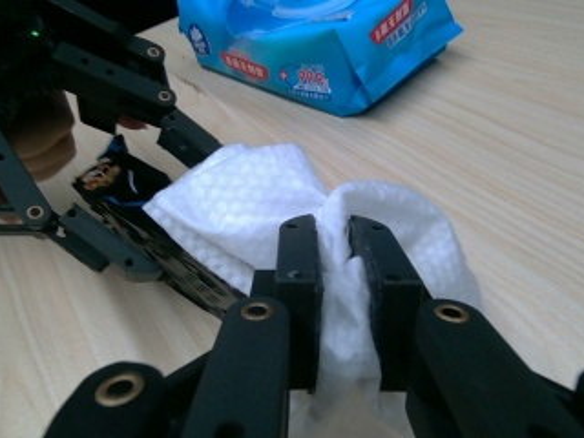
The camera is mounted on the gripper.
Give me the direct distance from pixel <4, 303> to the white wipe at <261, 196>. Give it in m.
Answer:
0.186 m
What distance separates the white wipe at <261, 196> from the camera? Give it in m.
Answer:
0.116 m
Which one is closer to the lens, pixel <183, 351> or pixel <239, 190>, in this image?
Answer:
pixel <239, 190>
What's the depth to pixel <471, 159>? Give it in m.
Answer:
0.230 m
